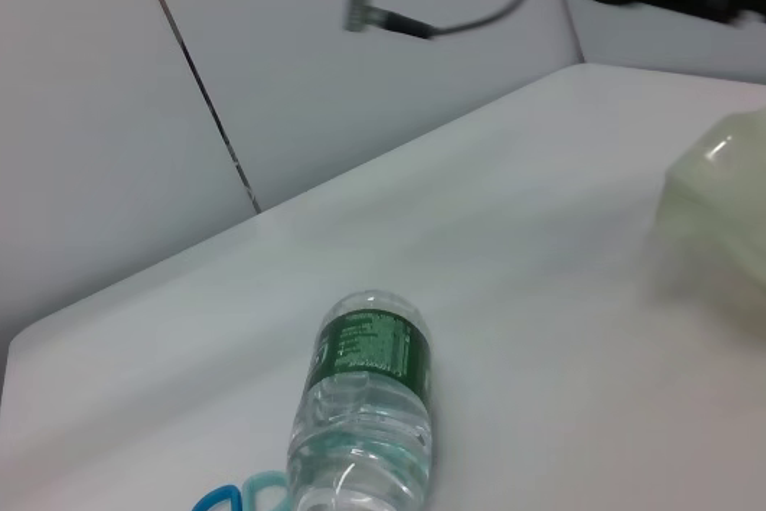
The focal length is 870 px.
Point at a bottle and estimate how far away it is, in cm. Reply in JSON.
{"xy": [359, 453], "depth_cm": 34.1}
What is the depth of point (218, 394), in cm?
53.0
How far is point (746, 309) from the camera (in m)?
0.415
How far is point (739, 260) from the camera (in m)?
0.360
